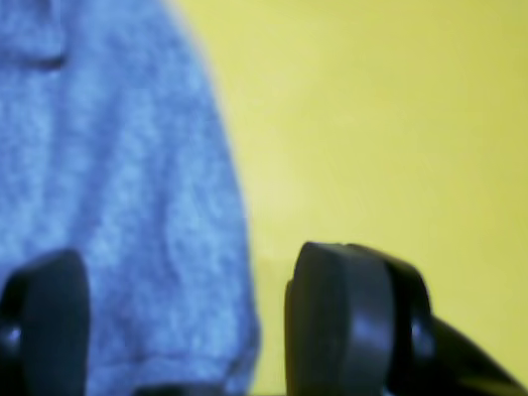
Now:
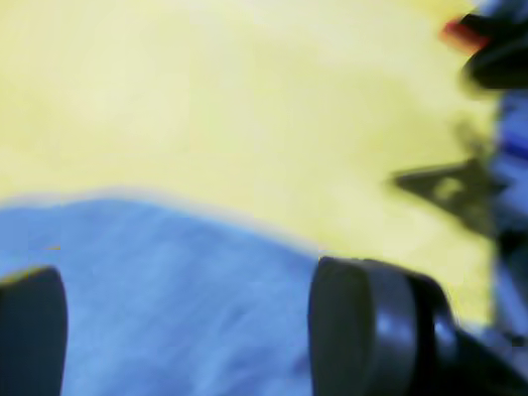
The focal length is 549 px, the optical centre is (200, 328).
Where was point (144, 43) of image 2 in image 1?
out of view
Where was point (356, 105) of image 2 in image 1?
out of view
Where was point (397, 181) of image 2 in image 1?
out of view
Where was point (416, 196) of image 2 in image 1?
out of view
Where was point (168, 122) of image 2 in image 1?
out of view
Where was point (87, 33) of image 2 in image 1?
out of view
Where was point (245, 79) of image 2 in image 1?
out of view
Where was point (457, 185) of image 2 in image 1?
out of view
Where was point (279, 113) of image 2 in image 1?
out of view
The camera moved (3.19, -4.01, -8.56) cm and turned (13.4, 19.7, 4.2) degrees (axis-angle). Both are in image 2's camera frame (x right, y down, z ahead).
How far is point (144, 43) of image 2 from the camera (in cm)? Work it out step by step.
Same point in image 1: out of view, so can't triangulate
Depth by eye: about 33.5 cm
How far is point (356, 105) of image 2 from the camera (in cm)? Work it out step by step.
Same point in image 1: out of view, so can't triangulate
Depth by eye: about 38.5 cm
